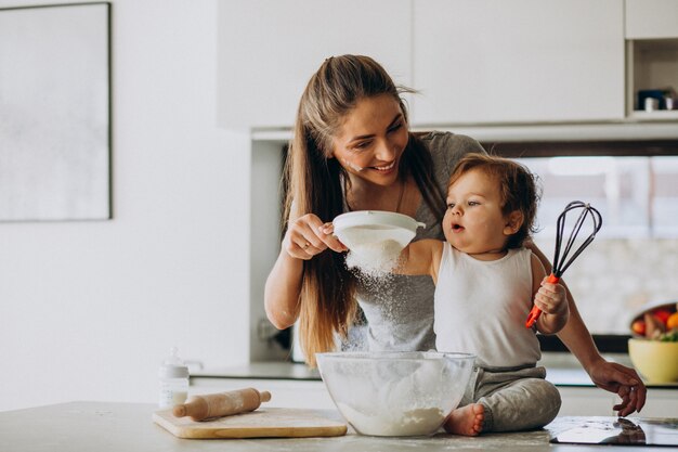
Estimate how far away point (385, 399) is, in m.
1.217
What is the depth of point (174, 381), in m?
1.768
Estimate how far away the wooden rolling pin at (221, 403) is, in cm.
135.0
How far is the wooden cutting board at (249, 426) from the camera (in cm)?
125.5
